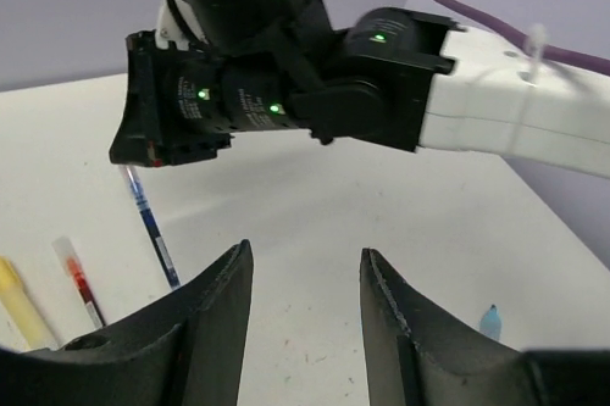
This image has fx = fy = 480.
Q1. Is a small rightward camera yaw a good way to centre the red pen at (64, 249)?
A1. no

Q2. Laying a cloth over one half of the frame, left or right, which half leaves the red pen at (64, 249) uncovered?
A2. right

